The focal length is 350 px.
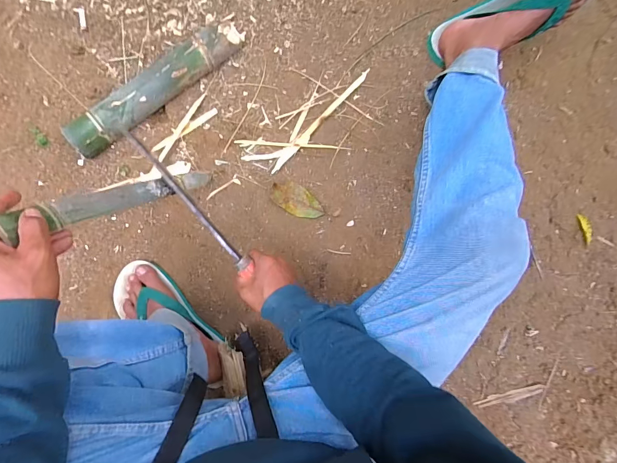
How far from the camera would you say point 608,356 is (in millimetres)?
768

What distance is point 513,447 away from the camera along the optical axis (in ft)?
2.367

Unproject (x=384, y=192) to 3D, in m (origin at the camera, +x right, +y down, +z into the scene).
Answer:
(0.147, -0.075, 0.700)

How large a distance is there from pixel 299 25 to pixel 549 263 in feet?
2.241

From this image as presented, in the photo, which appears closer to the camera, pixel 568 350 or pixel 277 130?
pixel 277 130

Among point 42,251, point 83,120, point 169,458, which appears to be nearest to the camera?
point 42,251

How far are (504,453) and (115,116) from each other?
0.669 m

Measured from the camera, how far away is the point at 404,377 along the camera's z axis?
0.377m

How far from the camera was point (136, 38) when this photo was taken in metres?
0.626

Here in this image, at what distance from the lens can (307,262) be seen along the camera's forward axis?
67.0 centimetres

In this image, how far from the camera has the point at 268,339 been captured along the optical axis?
0.644m

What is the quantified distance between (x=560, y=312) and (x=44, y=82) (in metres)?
1.073

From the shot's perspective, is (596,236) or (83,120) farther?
(596,236)

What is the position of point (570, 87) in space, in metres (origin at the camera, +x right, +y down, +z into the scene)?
(0.547, -0.300, 0.777)

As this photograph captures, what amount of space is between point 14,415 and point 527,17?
2.662ft

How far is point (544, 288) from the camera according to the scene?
2.453ft

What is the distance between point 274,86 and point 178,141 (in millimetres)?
200

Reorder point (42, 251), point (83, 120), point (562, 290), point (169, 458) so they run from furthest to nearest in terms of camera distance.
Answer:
point (562, 290) → point (83, 120) → point (169, 458) → point (42, 251)

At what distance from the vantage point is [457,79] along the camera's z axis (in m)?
0.592

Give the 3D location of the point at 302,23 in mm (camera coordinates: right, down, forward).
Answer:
(-13, -378, 666)

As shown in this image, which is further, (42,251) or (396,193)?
(396,193)

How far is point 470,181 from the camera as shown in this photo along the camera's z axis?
50.6 cm

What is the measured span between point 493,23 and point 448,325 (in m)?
0.506
